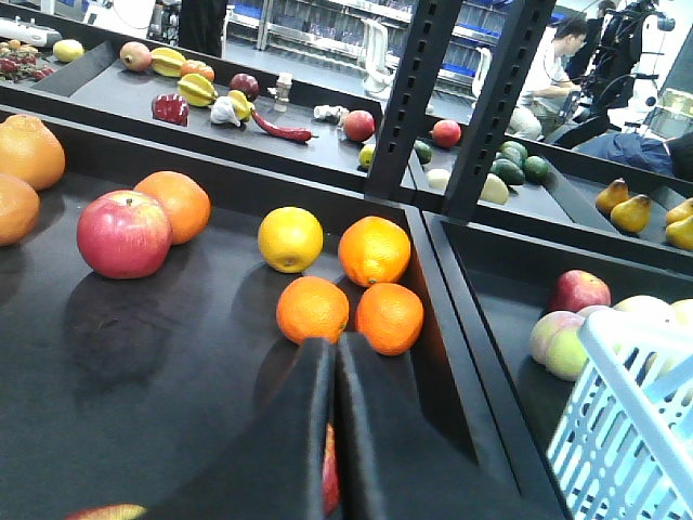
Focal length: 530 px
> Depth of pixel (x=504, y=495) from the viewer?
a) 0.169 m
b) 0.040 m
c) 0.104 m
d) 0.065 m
d) 0.065 m
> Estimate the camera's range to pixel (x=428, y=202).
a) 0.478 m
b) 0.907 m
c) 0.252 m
b) 0.907 m
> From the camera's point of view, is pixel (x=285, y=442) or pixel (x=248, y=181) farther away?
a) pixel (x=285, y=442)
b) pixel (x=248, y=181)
b) pixel (x=248, y=181)
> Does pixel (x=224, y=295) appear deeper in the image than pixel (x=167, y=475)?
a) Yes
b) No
a) Yes
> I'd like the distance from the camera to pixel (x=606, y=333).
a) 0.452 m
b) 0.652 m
a) 0.452 m
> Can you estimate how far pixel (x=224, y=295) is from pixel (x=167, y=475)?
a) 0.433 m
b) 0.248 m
b) 0.248 m
